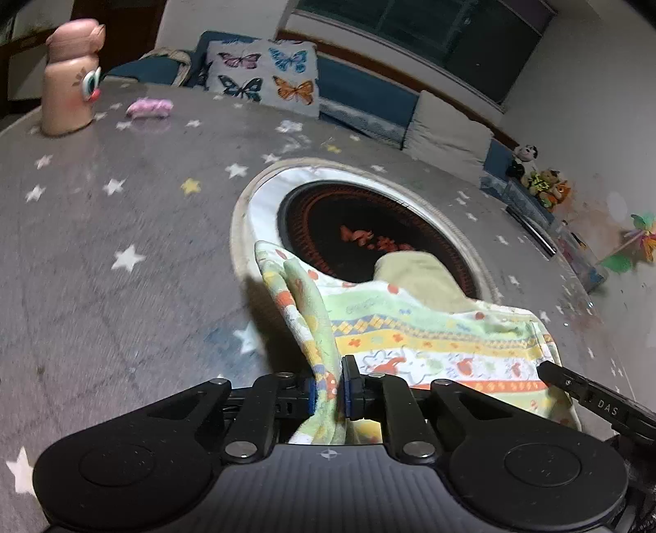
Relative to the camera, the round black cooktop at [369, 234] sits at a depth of 31 centimeters.
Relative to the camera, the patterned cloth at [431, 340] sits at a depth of 21 centimeters.
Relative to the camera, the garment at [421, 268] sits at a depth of 28 centimeters.
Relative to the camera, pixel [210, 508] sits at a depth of 4 centimeters.
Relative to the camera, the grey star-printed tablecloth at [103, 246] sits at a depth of 17 centimeters.
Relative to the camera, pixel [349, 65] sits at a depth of 147 centimeters.
